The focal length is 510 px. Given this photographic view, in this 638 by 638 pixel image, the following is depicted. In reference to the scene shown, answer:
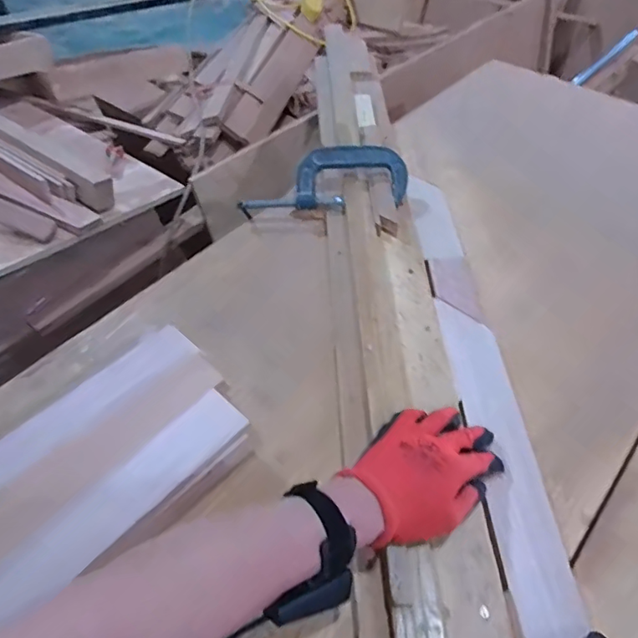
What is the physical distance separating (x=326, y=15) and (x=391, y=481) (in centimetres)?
166.2

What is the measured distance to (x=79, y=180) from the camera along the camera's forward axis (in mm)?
986

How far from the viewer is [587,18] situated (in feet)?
6.95

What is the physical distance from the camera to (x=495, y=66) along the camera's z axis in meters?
1.12

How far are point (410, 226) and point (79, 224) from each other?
600 mm

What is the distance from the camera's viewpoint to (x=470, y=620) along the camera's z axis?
0.43 metres

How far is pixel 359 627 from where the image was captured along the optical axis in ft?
1.41

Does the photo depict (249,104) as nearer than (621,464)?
No

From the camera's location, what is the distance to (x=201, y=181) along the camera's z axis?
1146mm

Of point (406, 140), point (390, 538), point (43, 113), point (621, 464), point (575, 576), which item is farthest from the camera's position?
point (43, 113)

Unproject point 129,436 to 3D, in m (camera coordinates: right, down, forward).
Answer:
(-0.186, 0.117, 0.515)

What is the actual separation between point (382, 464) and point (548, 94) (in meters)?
0.95

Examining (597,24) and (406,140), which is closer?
(406,140)

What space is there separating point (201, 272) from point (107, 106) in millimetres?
867

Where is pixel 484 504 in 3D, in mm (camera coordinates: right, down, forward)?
(164, 182, 490)

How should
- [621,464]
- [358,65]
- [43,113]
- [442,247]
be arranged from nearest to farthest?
[621,464] → [442,247] → [358,65] → [43,113]

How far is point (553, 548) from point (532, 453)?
93mm

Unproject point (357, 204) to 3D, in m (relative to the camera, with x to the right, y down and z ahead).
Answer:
(0.061, -0.176, 0.783)

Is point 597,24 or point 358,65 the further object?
point 597,24

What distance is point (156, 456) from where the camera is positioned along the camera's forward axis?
1.650 ft

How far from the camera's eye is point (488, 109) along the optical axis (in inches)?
40.43

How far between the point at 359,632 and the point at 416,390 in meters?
0.24

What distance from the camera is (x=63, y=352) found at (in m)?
0.68
